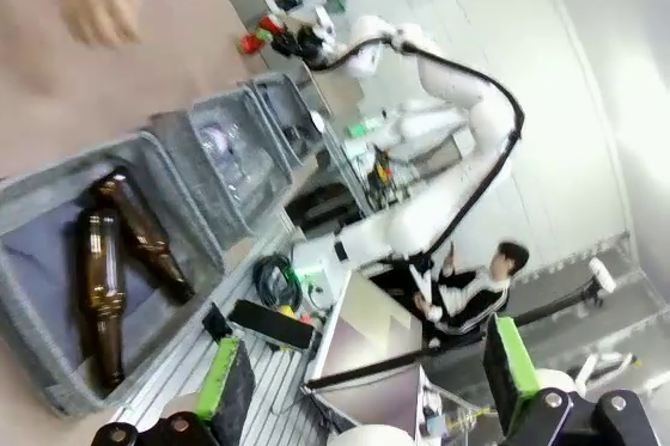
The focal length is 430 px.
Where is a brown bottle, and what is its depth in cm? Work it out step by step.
Location: (116, 191)
Edges: (130, 249), (163, 227)
Apparent span = √((163 - 130)² + (249 - 227)²) = 40 px
Actual span ≈ 4.9 cm
Distance from the camera = focal length · actual span / apparent span = 430 · 4.9 / 40 = 52.7 cm
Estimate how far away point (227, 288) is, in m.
0.916
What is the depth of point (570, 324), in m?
2.970
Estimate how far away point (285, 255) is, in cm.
117.9
